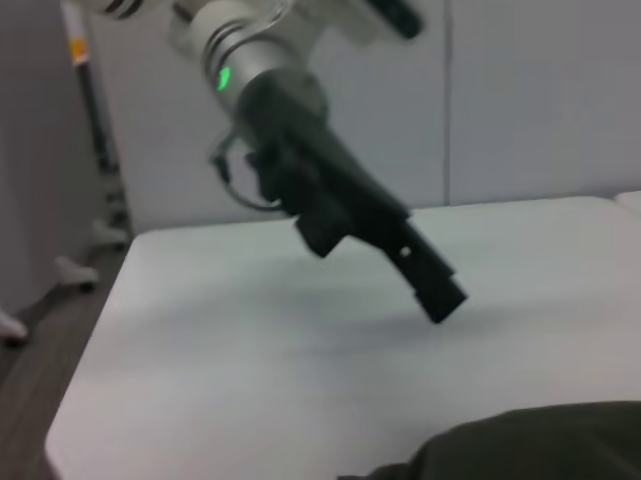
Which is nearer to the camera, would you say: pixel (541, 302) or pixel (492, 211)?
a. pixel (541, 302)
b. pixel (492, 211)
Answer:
a. pixel (541, 302)
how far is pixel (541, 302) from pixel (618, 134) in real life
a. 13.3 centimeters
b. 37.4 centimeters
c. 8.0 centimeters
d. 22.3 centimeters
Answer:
b. 37.4 centimeters
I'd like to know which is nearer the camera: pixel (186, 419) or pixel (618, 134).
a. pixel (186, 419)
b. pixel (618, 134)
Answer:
a. pixel (186, 419)
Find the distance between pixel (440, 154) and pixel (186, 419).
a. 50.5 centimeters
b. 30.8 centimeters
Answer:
a. 50.5 centimeters
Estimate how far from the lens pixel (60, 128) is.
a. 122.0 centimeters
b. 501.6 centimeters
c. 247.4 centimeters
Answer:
c. 247.4 centimeters
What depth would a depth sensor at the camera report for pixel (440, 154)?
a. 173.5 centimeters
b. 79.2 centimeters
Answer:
b. 79.2 centimeters
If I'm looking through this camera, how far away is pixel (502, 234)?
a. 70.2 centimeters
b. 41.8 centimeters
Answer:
a. 70.2 centimeters
